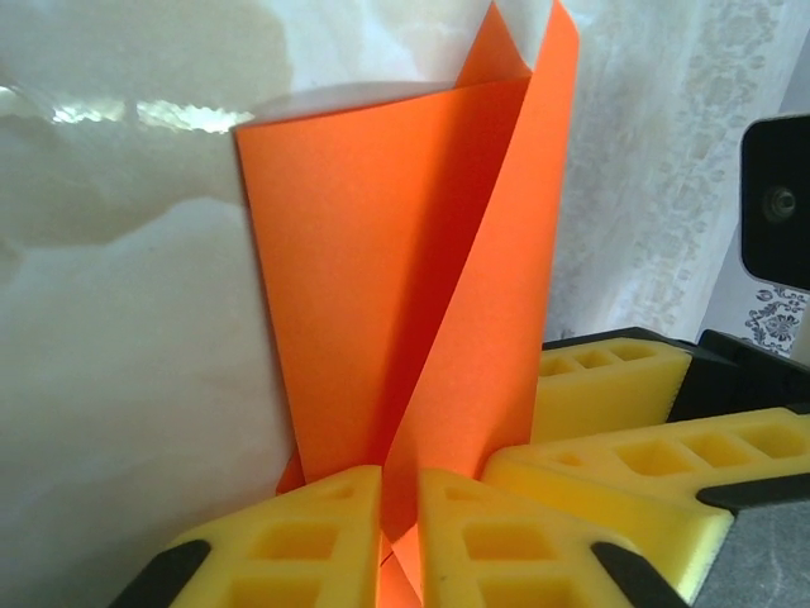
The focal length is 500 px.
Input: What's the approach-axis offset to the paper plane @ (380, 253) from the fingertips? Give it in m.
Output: 0.008
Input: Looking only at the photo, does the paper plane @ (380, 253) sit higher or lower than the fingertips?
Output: higher
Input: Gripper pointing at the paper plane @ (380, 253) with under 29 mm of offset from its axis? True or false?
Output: false
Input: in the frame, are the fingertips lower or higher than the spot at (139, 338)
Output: lower
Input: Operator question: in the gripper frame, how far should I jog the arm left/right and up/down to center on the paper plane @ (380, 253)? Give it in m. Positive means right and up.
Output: (-0.004, 0.044)
